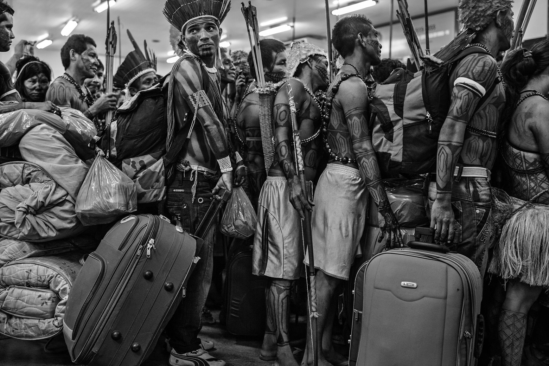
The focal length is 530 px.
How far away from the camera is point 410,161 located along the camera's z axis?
2.53 metres

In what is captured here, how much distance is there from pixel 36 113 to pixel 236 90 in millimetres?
2142

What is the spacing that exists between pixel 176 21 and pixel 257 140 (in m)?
0.84

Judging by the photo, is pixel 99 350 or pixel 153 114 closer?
pixel 99 350

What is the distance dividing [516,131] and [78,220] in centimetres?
214

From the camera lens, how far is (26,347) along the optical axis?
113 inches

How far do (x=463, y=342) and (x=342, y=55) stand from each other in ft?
5.06

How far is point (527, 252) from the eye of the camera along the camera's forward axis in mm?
2414

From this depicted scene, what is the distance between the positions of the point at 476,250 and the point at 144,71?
245cm

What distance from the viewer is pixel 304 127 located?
2759 millimetres

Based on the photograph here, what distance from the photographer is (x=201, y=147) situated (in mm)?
2709

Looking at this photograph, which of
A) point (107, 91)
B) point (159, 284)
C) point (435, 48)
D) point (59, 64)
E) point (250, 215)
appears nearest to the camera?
point (159, 284)

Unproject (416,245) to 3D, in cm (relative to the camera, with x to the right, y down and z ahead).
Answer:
(57, 25, 217)

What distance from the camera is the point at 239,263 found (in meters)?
3.10

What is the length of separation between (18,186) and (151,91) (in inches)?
31.7

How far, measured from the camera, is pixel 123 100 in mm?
4656

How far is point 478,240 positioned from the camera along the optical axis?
2413mm

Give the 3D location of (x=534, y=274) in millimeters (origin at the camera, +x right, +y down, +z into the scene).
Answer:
(1165, 410, 2417)

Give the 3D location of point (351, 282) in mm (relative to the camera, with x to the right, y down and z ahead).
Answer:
(421, 547, 2924)

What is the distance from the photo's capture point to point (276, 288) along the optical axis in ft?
9.08

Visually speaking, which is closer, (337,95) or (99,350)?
(99,350)

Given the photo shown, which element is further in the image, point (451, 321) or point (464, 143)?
point (464, 143)

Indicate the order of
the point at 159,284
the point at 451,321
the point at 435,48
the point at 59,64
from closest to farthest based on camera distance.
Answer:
1. the point at 451,321
2. the point at 159,284
3. the point at 435,48
4. the point at 59,64
